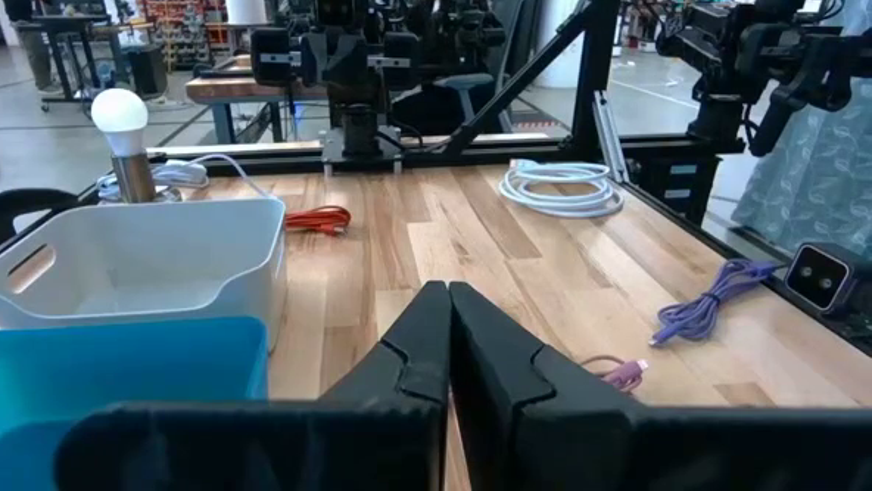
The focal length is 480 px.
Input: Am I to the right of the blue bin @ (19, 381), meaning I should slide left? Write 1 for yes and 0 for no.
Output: 1
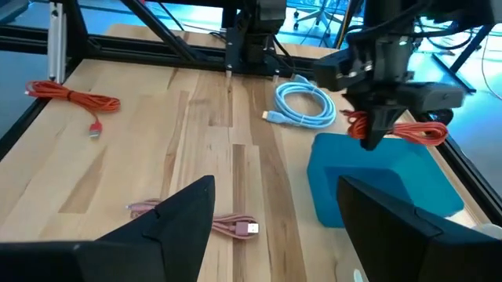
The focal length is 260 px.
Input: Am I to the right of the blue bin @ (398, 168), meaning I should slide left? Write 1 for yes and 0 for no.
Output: 0
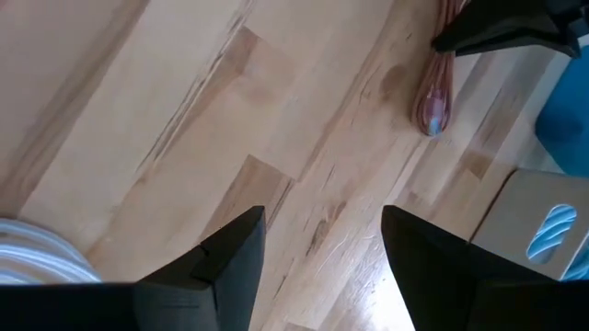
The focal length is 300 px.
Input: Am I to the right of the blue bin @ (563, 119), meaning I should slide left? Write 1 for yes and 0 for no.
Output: 0
